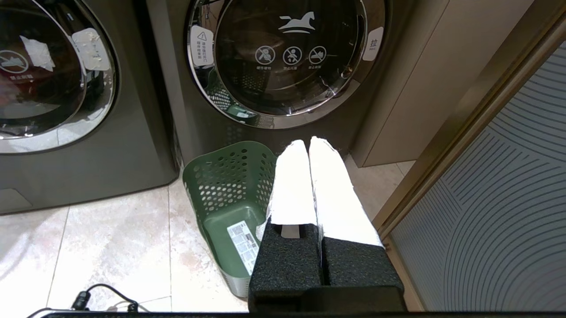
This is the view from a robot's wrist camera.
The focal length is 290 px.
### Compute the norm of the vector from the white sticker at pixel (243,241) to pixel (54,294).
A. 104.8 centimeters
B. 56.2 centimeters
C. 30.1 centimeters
B

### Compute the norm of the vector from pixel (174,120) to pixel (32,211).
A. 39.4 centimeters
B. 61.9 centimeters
B

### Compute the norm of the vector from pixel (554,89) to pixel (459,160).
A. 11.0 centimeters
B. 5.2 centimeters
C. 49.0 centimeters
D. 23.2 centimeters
D

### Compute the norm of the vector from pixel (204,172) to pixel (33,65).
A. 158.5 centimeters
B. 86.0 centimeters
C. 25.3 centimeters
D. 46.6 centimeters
D

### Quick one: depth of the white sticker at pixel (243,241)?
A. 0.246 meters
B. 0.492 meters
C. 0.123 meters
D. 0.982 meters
D

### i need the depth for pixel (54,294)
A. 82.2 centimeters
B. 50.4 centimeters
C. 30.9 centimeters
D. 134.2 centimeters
A

